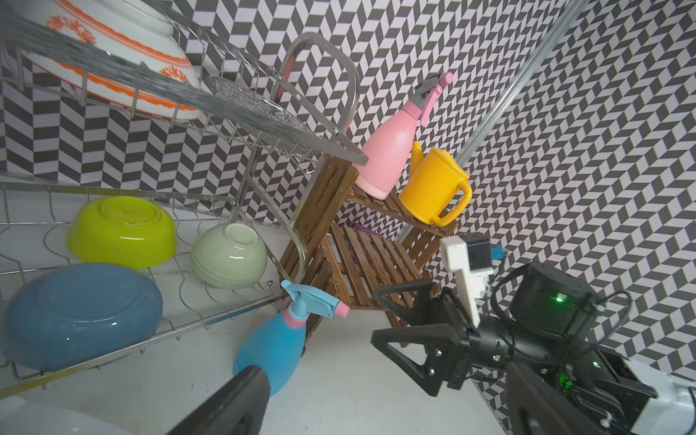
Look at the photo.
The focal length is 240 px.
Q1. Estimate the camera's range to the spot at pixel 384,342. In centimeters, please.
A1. 24.7 cm

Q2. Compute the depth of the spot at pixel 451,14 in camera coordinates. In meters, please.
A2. 0.563 m

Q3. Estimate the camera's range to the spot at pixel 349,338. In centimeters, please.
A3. 54.3 cm

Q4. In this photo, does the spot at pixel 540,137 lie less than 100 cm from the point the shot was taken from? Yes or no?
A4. yes

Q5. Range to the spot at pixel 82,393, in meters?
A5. 0.265 m

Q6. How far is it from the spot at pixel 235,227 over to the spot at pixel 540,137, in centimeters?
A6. 83.6 cm

